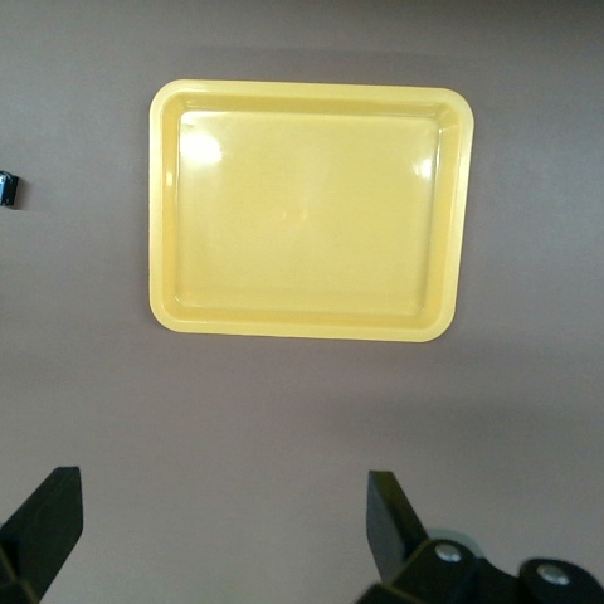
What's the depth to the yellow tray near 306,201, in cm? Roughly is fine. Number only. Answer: 54
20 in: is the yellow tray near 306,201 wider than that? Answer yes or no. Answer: no
